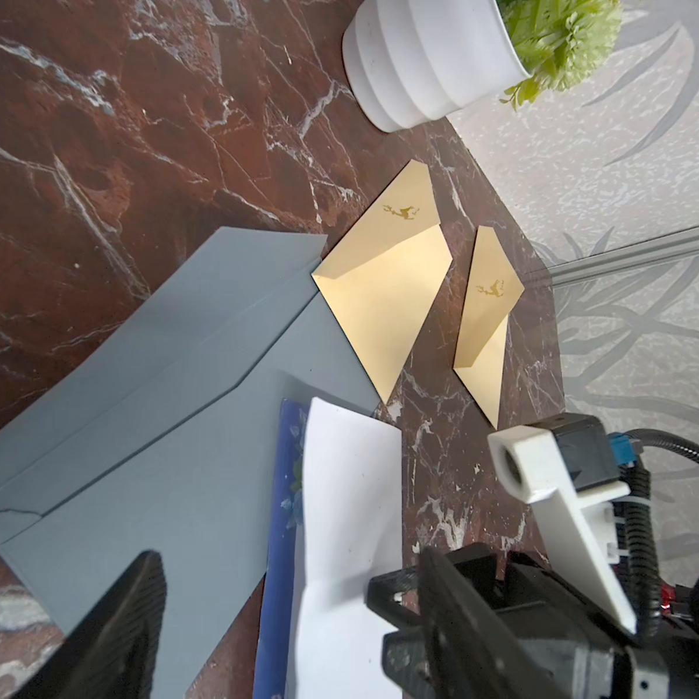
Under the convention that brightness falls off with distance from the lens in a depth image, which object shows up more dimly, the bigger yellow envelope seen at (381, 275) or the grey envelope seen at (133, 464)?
the bigger yellow envelope
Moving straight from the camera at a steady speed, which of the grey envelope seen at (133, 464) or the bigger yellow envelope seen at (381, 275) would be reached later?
the bigger yellow envelope
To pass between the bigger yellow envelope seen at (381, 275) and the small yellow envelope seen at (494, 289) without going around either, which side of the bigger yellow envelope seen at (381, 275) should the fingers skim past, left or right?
right
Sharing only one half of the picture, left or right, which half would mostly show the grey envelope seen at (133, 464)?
left
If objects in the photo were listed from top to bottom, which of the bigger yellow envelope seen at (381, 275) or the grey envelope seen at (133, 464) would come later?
the grey envelope
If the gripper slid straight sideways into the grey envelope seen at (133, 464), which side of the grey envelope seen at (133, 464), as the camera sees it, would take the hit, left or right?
right
